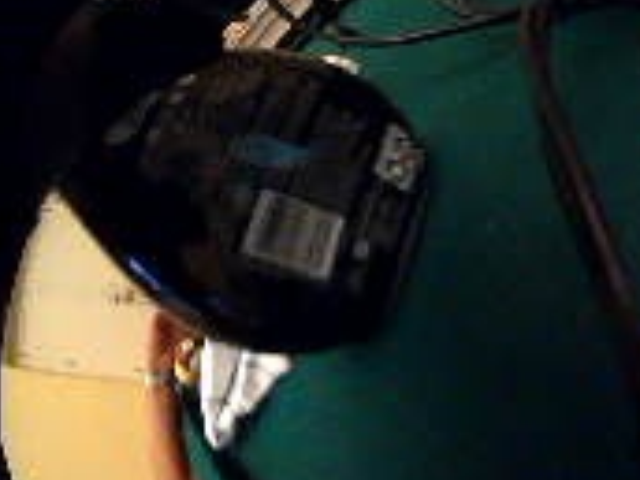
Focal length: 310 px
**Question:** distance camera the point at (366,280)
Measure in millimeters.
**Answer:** 128 millimeters

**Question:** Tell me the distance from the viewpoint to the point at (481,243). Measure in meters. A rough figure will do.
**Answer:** 0.11 meters

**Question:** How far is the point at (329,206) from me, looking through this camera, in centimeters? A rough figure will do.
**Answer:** 12 centimeters

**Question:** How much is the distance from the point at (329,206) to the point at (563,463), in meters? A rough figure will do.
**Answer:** 0.12 meters

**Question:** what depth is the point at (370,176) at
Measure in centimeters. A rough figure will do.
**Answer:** 13 centimeters

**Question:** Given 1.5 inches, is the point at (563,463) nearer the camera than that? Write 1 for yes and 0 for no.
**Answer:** 0

